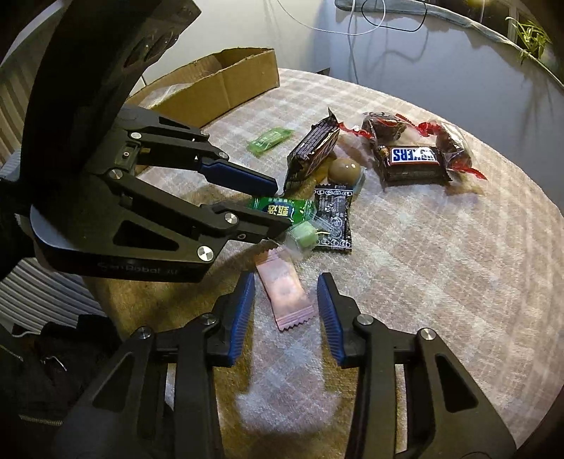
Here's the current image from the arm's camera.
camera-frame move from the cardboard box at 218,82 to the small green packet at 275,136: 7.2 cm right, 8.6 cm down and 1.1 cm back
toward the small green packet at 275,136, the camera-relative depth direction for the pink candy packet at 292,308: farther
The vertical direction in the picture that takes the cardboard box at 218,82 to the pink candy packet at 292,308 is down.
